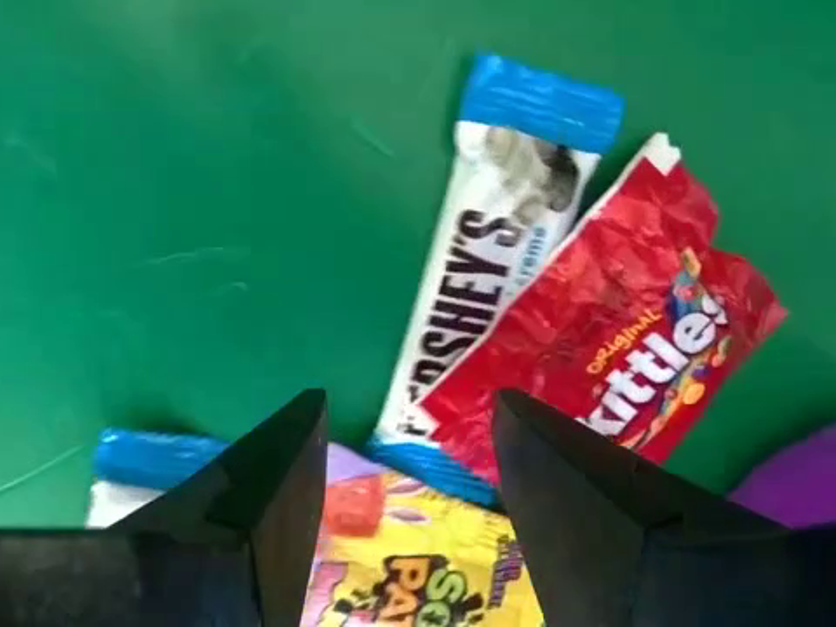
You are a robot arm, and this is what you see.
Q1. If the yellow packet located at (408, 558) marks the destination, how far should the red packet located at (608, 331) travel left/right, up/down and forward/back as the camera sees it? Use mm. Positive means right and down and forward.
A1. (-44, +56, +12)

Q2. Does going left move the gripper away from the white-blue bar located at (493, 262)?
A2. yes

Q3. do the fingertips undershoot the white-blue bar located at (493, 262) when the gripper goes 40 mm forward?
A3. no

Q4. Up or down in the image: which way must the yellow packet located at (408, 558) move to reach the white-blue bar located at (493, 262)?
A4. up

